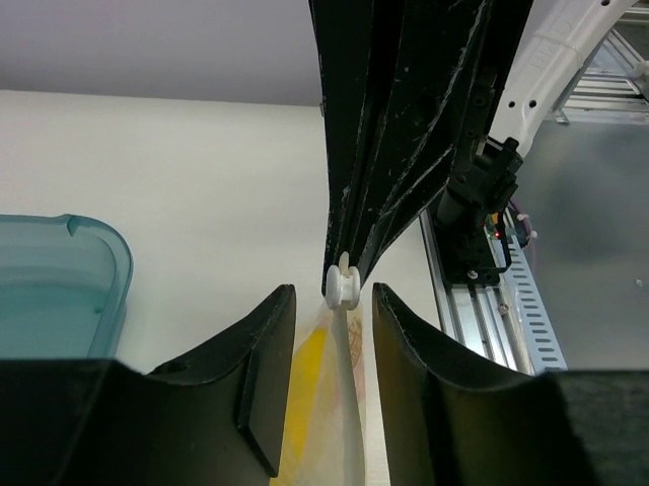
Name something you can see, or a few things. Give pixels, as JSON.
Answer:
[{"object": "zip-top bag", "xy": [340, 404]}]

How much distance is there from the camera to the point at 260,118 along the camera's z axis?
65.2cm

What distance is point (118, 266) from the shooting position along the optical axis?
1.220 feet

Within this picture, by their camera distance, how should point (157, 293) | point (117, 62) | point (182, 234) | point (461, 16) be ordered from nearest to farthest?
point (461, 16) < point (157, 293) < point (182, 234) < point (117, 62)

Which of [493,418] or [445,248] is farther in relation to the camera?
[445,248]

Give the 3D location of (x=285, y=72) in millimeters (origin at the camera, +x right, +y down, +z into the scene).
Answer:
(-76, -294, 676)

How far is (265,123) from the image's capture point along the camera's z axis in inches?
25.41

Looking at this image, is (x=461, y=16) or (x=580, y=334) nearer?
(x=461, y=16)

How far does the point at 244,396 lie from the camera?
0.07m

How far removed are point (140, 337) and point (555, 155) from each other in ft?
2.19

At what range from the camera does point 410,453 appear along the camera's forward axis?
75 mm

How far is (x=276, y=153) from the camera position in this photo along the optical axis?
23.78 inches

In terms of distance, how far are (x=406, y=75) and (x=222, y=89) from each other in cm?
65.1

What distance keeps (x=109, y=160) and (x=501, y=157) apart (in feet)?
1.71

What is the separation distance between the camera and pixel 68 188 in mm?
529

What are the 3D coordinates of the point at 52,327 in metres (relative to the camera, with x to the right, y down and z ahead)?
(-0.292, 0.088, 0.412)

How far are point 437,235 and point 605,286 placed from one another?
0.22 m

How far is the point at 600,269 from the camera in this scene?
0.51 m
